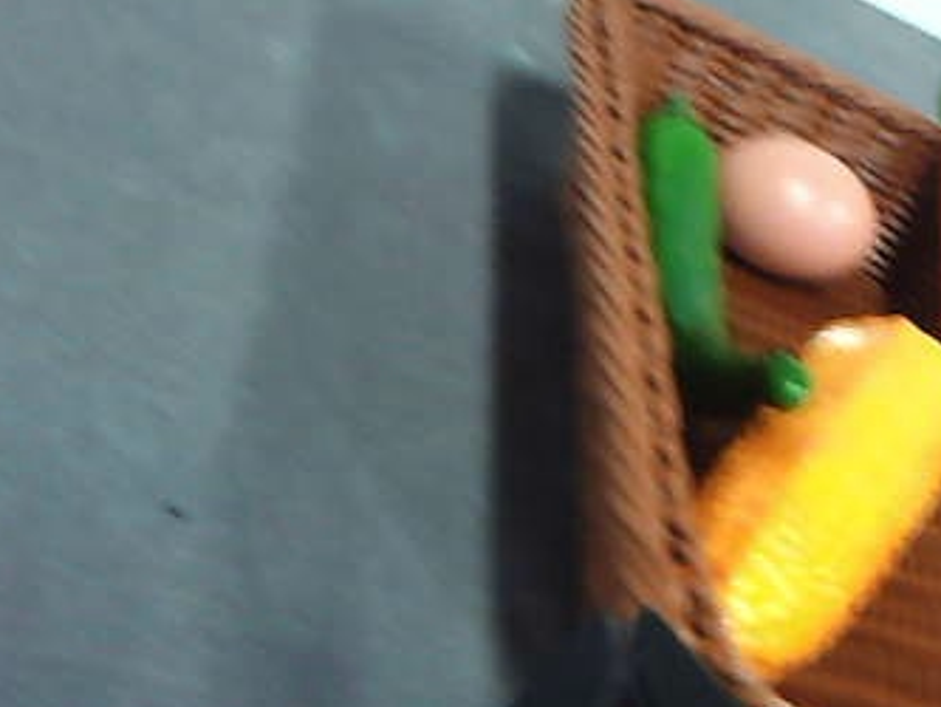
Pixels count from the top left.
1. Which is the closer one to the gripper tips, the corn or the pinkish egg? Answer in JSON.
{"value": "corn"}
